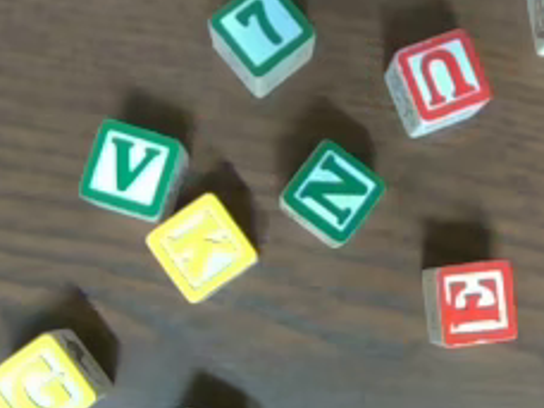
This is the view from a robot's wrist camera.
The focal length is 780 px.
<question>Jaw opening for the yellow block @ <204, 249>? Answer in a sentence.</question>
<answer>The real-world width of the yellow block @ <204, 249> is close to 3.0 cm.</answer>
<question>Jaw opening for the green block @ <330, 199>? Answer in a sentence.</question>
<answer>The real-world width of the green block @ <330, 199> is close to 3.0 cm.</answer>
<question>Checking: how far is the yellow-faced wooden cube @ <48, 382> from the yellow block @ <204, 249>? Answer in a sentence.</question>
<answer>In the real scene, the yellow-faced wooden cube @ <48, 382> and the yellow block @ <204, 249> are separated by 7.2 cm, point to point.</answer>
